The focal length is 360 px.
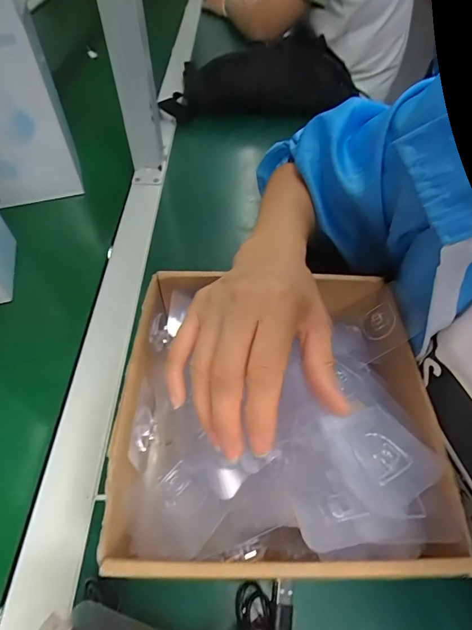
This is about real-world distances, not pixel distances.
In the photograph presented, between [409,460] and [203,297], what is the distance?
6.24 inches

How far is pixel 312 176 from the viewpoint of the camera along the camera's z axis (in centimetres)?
33.7

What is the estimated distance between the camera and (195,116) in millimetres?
583

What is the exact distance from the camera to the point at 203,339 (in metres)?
0.21

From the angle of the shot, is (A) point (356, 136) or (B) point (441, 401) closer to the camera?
(B) point (441, 401)

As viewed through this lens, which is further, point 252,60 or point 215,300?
point 252,60

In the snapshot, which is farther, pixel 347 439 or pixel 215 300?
pixel 347 439

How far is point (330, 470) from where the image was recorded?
23.2 cm

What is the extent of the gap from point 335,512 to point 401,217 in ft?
0.67

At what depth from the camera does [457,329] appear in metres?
0.22

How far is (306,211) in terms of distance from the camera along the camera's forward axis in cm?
33.5

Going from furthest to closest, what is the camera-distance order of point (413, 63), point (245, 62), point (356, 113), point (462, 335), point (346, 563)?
point (413, 63)
point (245, 62)
point (356, 113)
point (462, 335)
point (346, 563)

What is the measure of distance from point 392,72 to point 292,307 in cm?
103.1

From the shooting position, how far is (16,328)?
0.60 meters

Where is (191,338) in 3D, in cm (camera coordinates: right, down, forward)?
(-2.7, 1.5, 22.1)

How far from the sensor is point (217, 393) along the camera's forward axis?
0.19 metres

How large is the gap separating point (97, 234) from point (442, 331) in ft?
1.65

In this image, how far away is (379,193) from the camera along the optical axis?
11.45 inches

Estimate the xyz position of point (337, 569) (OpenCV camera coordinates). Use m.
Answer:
(0.050, 0.127, 0.178)

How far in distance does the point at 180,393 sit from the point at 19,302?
1.584ft

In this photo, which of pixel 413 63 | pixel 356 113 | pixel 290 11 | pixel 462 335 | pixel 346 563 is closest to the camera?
pixel 346 563

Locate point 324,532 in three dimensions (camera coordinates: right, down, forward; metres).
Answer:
(0.053, 0.130, 0.215)

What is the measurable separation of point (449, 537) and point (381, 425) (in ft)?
0.23
